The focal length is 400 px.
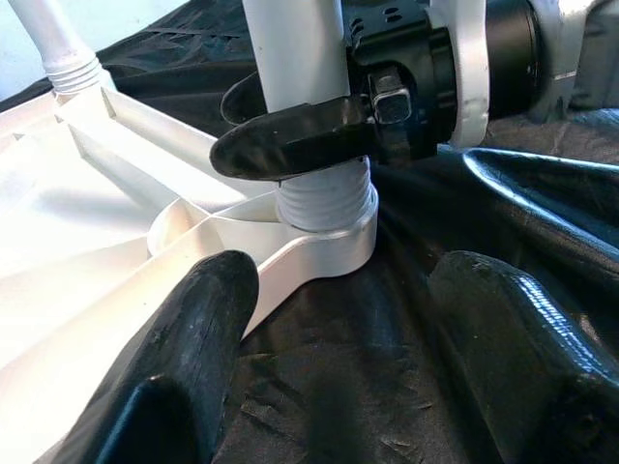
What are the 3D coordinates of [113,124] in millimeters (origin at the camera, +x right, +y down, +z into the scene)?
(-168, -90, 335)

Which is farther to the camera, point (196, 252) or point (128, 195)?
point (128, 195)

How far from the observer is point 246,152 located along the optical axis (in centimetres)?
15.7

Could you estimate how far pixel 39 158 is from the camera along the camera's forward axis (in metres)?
0.32

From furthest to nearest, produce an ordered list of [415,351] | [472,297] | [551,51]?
[415,351]
[551,51]
[472,297]

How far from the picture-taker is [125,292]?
0.18m

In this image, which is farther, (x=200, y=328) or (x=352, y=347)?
(x=352, y=347)

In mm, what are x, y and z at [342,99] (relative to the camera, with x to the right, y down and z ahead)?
(11, -49, 147)

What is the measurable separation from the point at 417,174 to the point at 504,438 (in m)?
0.20

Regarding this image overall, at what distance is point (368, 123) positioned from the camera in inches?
5.71

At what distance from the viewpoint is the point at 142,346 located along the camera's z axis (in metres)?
0.06

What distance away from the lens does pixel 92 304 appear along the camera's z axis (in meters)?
0.17

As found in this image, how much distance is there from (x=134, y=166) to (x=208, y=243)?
0.10m

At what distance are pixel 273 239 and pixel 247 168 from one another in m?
0.06

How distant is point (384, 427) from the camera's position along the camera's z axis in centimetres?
15.5

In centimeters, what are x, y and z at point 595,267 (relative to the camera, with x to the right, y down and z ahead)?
(13.0, 1.7, 18.1)

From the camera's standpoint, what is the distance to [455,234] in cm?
21.6

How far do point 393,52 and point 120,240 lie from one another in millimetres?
187

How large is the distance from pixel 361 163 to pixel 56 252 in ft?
0.63

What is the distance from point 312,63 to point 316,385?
133 mm

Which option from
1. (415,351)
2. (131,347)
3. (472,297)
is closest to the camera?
(131,347)

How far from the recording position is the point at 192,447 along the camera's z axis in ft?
0.21
